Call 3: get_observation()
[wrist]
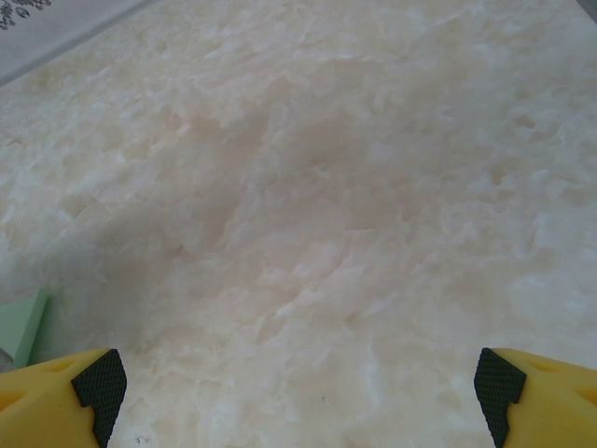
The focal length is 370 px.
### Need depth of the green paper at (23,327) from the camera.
347 mm.

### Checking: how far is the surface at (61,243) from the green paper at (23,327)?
87 mm.

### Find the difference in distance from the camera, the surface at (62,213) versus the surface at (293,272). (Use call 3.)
102 mm.

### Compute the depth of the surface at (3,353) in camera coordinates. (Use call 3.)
343 mm.

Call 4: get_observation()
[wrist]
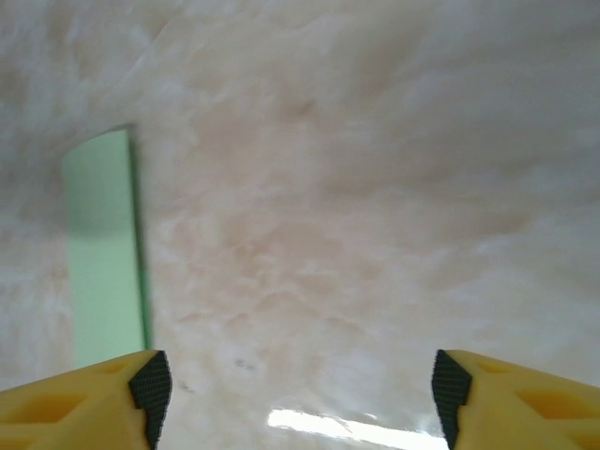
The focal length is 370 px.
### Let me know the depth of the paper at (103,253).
286 mm.

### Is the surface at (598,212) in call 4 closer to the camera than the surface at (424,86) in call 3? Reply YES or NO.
YES.

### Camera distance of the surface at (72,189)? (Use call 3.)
400 mm.

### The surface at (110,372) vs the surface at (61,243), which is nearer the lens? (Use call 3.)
The surface at (110,372).

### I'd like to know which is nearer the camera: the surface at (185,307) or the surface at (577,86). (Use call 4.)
The surface at (577,86).

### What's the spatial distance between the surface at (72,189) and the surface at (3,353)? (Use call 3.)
173 mm.

